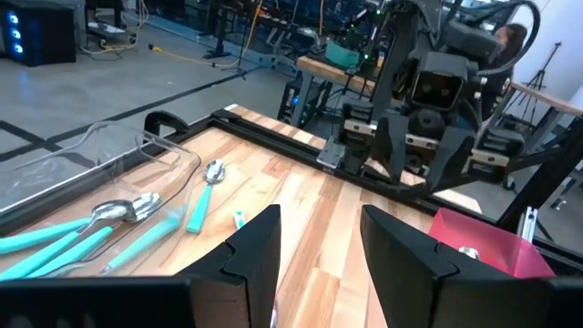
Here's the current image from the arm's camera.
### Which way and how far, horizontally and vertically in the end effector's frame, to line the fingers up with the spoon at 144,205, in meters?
0.229 meters to the left / 0.143 meters down

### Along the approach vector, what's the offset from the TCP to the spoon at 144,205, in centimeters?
approximately 28.4 centimeters

